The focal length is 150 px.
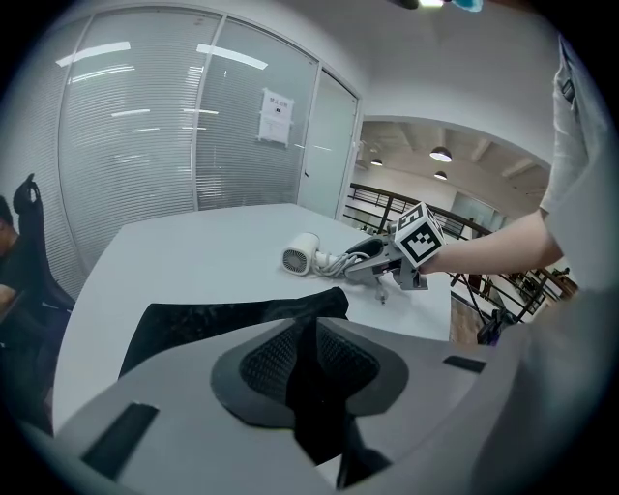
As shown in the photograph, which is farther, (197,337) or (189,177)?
(189,177)

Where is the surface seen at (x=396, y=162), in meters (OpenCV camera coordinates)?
(2.874, -2.765, 3.940)

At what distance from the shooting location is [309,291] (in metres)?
0.285

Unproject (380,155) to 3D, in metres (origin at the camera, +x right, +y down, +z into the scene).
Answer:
(2.423, -3.085, 4.092)

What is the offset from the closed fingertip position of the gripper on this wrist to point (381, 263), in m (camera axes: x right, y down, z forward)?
(0.131, -0.023, 0.147)

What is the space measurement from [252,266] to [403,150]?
18.065 feet

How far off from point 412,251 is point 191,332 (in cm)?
36.0

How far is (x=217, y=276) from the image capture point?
0.275m

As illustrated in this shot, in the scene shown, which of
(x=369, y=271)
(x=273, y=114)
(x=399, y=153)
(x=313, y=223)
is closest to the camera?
(x=369, y=271)

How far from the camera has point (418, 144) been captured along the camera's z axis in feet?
9.754

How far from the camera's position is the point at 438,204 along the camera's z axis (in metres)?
3.845

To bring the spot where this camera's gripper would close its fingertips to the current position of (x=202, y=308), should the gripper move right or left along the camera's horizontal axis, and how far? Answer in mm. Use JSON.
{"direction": "left", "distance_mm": 175}

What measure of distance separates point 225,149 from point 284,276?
1157mm

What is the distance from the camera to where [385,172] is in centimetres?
453.6

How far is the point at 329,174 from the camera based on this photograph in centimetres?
179.7

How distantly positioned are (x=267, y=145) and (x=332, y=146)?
36.14 inches

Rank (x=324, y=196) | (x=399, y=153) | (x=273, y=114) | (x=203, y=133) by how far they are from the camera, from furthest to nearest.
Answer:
(x=399, y=153), (x=324, y=196), (x=273, y=114), (x=203, y=133)

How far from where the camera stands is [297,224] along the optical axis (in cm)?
61.6

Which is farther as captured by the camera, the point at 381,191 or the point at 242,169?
the point at 381,191

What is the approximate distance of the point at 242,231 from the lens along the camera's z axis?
18.92 inches

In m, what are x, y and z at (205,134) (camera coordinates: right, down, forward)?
(-0.724, -0.802, 0.753)

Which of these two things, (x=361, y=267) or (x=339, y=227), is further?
(x=339, y=227)

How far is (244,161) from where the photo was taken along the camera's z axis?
3.433 feet

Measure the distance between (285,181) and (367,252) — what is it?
1.330m

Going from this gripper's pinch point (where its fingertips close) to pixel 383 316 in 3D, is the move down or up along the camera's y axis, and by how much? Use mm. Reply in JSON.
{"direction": "down", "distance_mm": 78}

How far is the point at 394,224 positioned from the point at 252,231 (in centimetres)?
42.8

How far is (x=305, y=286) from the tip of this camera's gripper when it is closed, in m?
0.188
